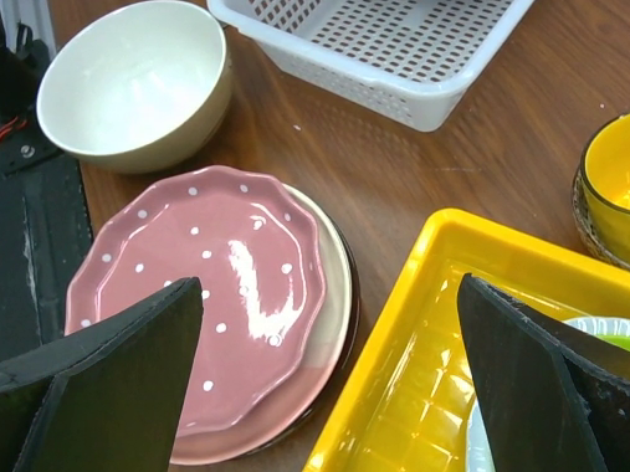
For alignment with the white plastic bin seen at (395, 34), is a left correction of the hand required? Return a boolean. false
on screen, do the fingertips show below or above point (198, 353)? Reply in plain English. In the frame, the fingertips are above point (198, 353).
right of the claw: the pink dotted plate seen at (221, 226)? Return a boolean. false
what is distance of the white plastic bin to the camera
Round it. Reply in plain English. About 51 cm.
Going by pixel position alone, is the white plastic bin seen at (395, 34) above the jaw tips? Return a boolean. True.
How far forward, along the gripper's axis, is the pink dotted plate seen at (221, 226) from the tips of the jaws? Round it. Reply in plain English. 15 cm from the fingertips.
